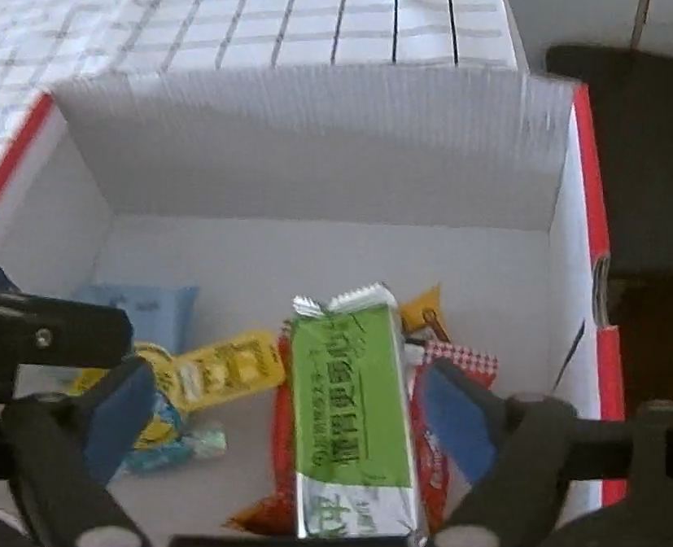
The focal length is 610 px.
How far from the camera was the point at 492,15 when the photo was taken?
45.3 cm

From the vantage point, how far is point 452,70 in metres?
0.255

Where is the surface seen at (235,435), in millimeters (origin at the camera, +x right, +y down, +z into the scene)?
(-49, 80, 290)

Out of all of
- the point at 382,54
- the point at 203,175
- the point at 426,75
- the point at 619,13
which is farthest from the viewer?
the point at 619,13

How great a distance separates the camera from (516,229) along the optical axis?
33.1 centimetres

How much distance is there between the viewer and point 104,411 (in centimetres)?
10.1

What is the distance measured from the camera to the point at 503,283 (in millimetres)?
317

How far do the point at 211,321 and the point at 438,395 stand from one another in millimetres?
225

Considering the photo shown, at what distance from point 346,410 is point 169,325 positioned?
4.48 inches

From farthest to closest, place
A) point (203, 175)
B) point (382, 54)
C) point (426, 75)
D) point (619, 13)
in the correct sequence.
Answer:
point (619, 13) > point (382, 54) > point (203, 175) > point (426, 75)

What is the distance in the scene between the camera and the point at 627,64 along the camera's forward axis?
859mm

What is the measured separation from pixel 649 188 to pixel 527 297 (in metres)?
0.540

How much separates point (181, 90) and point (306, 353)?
5.73 inches

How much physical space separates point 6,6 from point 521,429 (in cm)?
74.5

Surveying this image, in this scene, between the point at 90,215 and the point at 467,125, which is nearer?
the point at 467,125

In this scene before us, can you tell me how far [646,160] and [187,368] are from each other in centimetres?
72.0

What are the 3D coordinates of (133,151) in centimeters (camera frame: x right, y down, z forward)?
(-11.6, -6.9, 32.7)

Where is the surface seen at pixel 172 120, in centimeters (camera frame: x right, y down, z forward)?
(-8.7, -8.0, 30.5)

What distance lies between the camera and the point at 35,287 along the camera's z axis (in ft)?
0.981

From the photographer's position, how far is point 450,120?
276 millimetres

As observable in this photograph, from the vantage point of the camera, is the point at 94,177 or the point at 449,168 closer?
the point at 449,168

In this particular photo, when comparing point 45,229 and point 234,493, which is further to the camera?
point 45,229

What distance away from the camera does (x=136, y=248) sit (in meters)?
0.362
